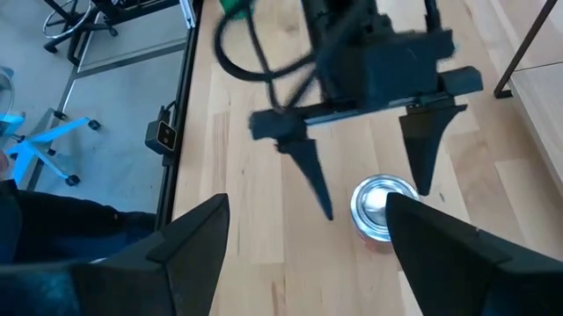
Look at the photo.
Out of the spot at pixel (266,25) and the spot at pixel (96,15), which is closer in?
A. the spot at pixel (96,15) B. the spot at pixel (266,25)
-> B
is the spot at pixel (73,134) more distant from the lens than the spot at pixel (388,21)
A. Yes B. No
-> A
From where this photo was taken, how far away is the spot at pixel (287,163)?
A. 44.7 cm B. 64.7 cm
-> A
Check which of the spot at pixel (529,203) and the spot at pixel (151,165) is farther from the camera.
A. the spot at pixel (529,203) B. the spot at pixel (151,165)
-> B
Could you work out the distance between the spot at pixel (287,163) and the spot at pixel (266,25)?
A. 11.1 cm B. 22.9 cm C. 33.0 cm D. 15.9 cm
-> C
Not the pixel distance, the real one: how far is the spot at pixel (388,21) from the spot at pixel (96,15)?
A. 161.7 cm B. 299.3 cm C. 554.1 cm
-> B
